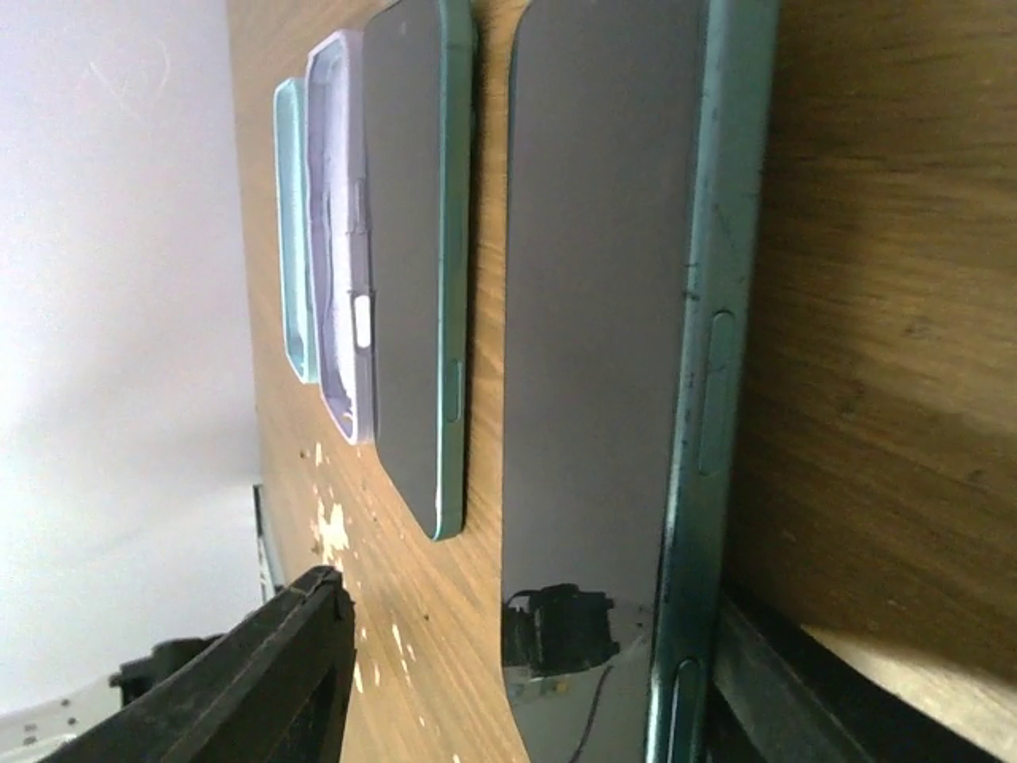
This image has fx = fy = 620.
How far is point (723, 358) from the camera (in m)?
0.070
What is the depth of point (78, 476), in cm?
76.3
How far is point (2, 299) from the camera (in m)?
0.669
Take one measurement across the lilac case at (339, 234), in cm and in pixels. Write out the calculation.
Real size ≈ 15.3 cm
Endpoints: (331, 36), (348, 441)
Apparent size = √((348 − 331)² + (441 − 36)²) = 405 px
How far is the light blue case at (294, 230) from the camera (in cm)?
32.2
